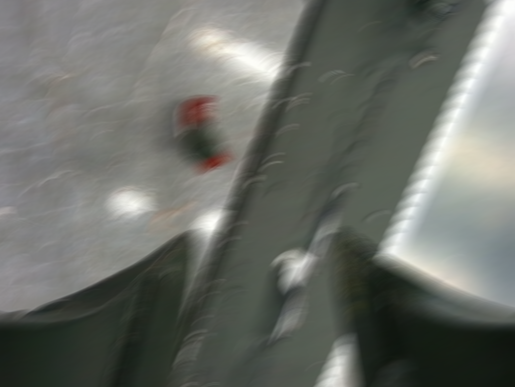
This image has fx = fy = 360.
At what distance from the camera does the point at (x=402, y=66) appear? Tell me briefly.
I'd estimate 0.232 m.
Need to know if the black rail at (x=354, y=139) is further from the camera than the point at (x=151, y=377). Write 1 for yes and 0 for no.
1
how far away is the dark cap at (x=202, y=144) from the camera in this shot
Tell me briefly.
Around 0.157 m.
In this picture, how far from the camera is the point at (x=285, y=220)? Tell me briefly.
That's 0.244 m.
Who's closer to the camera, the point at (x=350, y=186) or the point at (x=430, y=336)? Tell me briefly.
The point at (x=430, y=336), I think.
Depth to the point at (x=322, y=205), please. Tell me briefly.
Looks like 0.246 m.
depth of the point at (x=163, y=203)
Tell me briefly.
That's 0.226 m.
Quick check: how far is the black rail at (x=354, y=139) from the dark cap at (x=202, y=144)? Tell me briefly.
I get 0.122 m.
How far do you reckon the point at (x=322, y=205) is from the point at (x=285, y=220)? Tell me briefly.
The distance is about 0.027 m.
